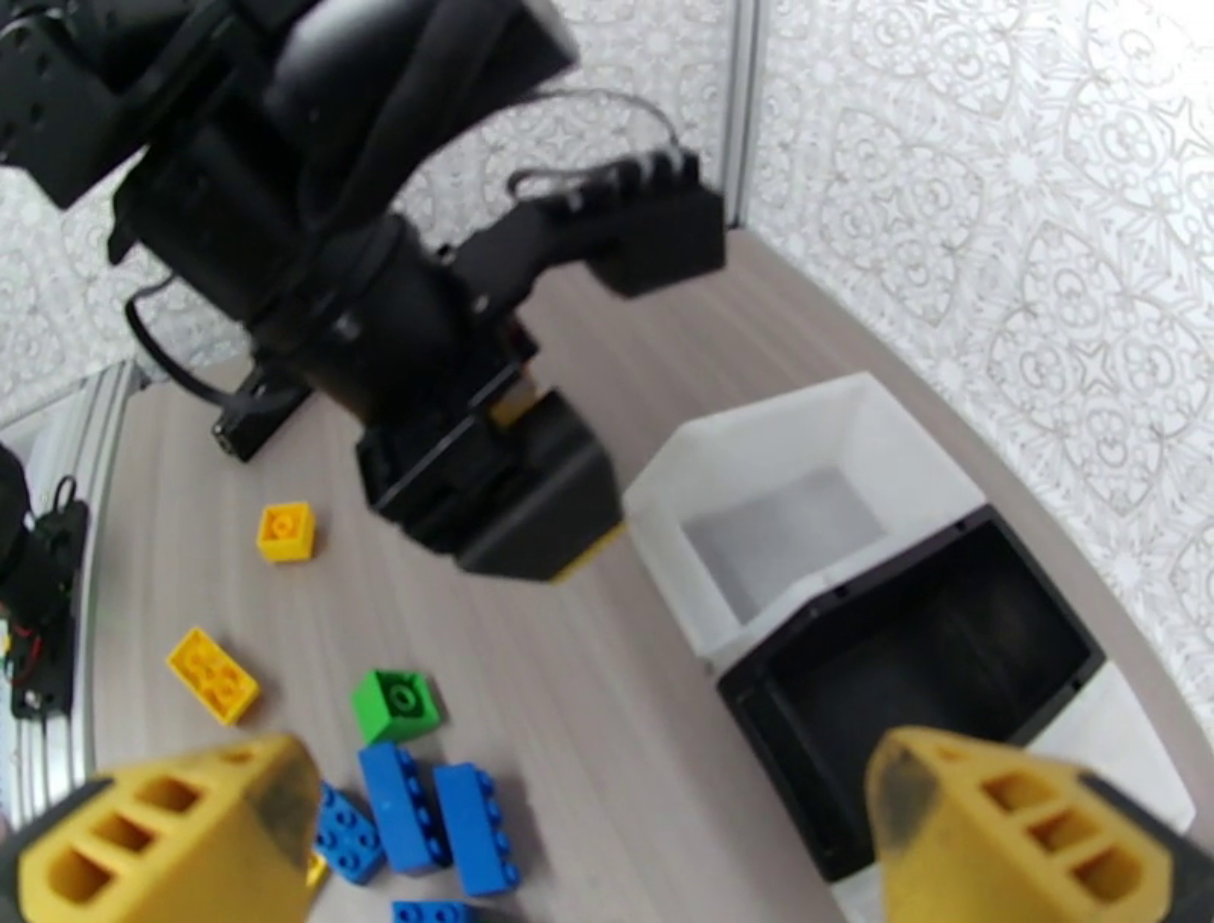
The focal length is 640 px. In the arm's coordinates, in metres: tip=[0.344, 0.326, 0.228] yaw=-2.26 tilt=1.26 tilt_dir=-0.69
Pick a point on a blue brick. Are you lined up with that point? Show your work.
Blue brick: pixel (465, 787)
Spot straight below the gripper: (606, 900)
Gap right in the picture ≈ -0.064 m
Gap up in the picture ≈ 0.050 m
Picture right, in the arm's axes = (cos(yaw), sin(yaw)) = (cos(-2.26), sin(-2.26)) = (-0.636, -0.772)
Picture up, in the arm's axes = (-sin(yaw), cos(yaw)) = (0.772, -0.636)
Move = gap right × picture right + gap up × picture up = -0.064 × (-0.636, -0.772) + 0.050 × (0.772, -0.636) = (0.079, 0.018) m
New position = tip + move = (0.344, 0.326) + (0.079, 0.018) = (0.423, 0.344) m
Length of the move = √(0.079² + 0.018²) = 0.081 m
Lined up (within 0.02 m)? 0.081 ≥ 0.02, so no
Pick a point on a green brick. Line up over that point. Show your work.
Green brick: pixel (393, 703)
Spot straight below the gripper: (606, 900)
Gap right in the picture ≈ -0.107 m
Gap up in the picture ≈ 0.093 m
Picture right, in the arm's axes = (cos(yaw), sin(yaw)) = (cos(-2.26), sin(-2.26)) = (-0.636, -0.772)
Picture up, in the arm's axes = (-sin(yaw), cos(yaw)) = (0.772, -0.636)
Move = gap right × picture right + gap up × picture up = -0.107 × (-0.636, -0.772) + 0.093 × (0.772, -0.636) = (0.140, 0.023) m
New position = tip + move = (0.344, 0.326) + (0.140, 0.023) = (0.484, 0.349) m
Length of the move = √(0.140² + 0.023²) = 0.142 m
Lined up before the move (within 0.02 m)? 0.142 ≥ 0.02, so no
